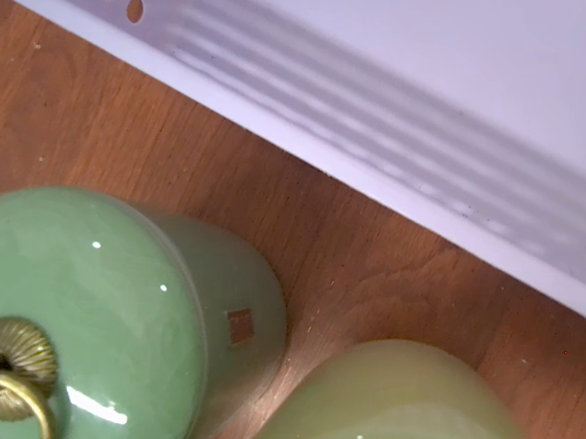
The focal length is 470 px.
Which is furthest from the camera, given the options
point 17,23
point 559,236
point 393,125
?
point 17,23

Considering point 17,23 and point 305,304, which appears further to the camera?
point 17,23

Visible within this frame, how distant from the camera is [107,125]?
225mm

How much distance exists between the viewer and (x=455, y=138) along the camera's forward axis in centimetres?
18.4

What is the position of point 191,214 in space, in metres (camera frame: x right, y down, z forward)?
(-0.039, -0.001, 0.210)

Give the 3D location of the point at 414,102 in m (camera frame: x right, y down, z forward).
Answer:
(0.050, -0.044, 0.190)

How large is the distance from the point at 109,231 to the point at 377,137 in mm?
109

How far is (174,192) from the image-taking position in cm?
21.3

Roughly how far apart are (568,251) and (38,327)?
0.17 metres

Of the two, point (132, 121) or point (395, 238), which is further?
point (132, 121)

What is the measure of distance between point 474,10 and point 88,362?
6.92 inches

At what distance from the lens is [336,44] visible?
201 millimetres

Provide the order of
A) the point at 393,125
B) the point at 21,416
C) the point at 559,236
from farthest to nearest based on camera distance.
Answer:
the point at 393,125 > the point at 559,236 > the point at 21,416

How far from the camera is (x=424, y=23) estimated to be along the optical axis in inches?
7.57

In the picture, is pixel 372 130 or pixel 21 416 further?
pixel 372 130

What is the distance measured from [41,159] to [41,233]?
0.391 feet

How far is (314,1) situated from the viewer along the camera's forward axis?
206 millimetres

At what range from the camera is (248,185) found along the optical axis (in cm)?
20.5

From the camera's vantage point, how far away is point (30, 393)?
0.11 m

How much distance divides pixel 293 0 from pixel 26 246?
138mm

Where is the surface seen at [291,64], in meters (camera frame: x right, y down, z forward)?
(0.002, -0.058, 0.205)

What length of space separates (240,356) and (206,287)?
0.02 meters

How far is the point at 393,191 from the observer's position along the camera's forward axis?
0.356 ft
